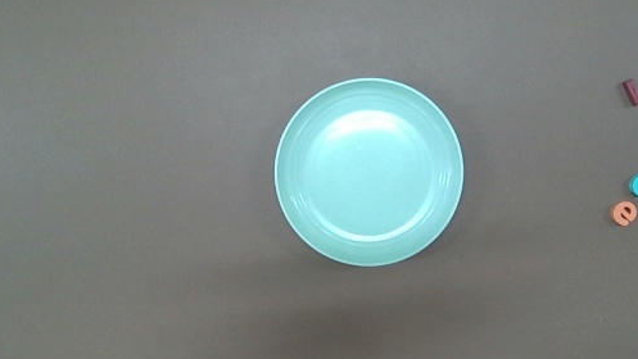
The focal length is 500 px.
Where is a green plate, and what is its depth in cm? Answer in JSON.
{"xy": [369, 157], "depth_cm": 53.5}
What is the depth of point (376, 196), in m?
0.54
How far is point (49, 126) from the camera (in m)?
0.54
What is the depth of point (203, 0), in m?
0.53
